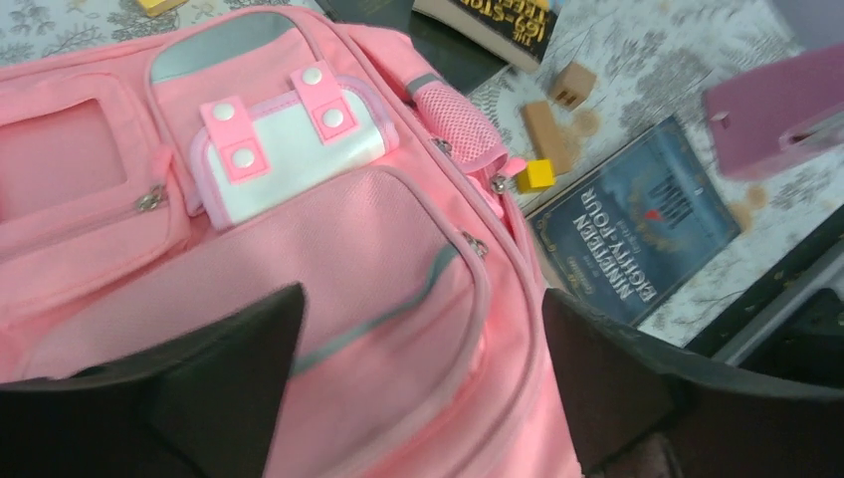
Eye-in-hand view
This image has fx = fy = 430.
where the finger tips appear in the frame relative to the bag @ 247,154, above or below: below
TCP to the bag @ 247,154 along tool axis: 5 in
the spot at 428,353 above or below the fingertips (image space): below
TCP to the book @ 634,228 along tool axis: 8 in
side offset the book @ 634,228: right 8 in
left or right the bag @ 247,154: left
